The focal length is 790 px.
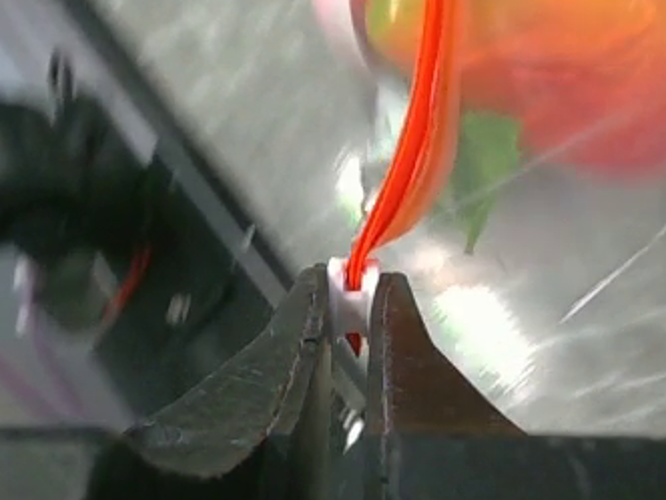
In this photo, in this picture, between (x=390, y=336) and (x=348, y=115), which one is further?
(x=348, y=115)

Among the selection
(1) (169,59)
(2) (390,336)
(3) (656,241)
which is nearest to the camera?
(2) (390,336)

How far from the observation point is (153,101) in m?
0.555

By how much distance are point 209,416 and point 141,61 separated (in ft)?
1.701

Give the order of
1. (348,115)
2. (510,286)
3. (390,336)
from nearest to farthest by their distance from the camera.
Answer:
1. (390,336)
2. (510,286)
3. (348,115)

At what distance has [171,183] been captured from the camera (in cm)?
53.9

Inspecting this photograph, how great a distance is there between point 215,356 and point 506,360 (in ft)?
0.610

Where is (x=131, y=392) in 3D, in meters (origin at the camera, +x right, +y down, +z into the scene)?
(-0.132, 0.093, 0.538)

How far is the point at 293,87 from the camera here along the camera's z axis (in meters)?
0.501

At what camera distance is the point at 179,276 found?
1.727ft

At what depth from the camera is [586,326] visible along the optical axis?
40.9 cm

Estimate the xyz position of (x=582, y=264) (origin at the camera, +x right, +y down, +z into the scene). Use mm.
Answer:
(132, 7, 412)

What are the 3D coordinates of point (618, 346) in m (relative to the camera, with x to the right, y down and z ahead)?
(0.147, 0.049, 0.401)

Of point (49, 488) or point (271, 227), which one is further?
point (271, 227)

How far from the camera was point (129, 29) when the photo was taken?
0.570m

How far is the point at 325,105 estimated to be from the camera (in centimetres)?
48.9

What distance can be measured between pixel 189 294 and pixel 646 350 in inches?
11.11

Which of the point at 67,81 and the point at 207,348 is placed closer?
the point at 207,348

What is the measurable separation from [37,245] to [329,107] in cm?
18.8

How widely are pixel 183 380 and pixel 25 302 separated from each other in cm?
15.4

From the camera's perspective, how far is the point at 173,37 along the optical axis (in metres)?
0.550

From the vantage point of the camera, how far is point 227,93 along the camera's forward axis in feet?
1.723

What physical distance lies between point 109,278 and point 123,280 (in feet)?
0.040
